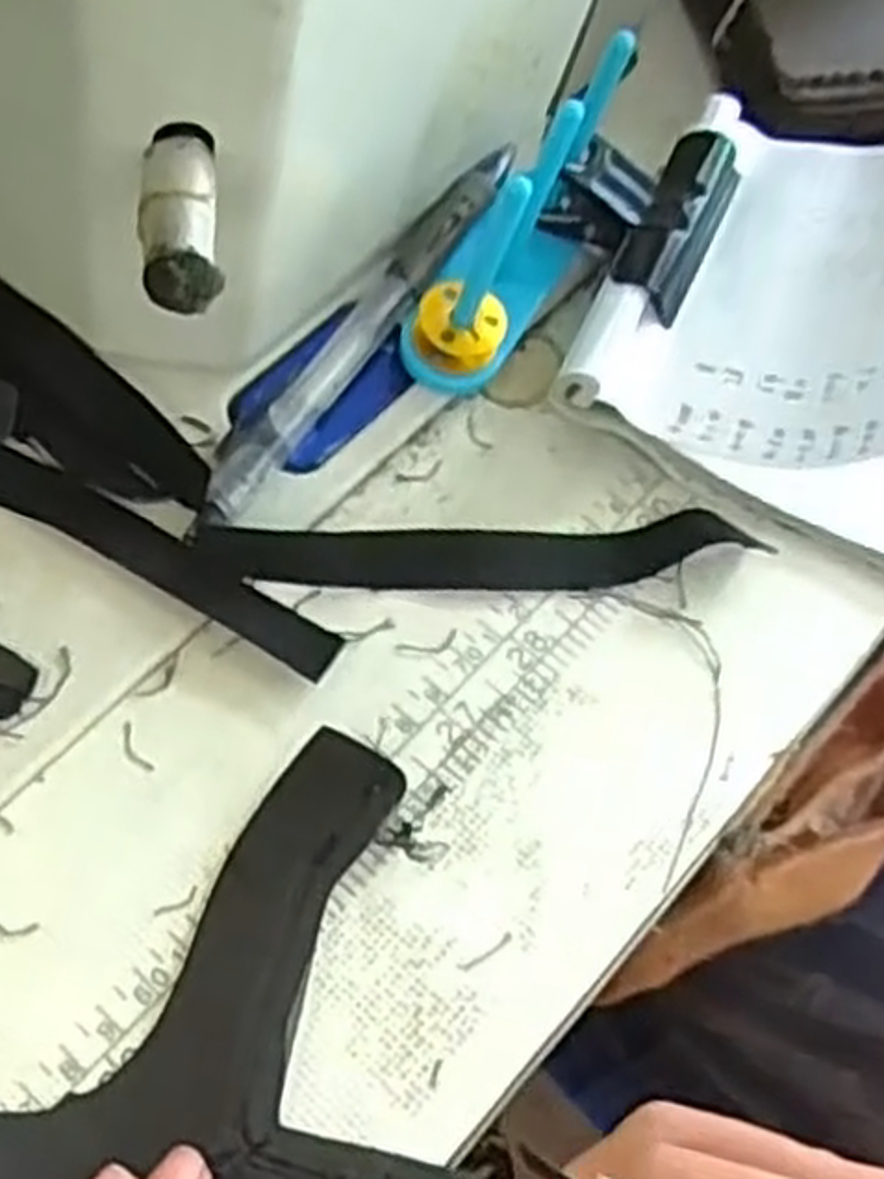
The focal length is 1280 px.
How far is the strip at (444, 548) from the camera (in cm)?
30.0
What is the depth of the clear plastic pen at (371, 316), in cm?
32.0
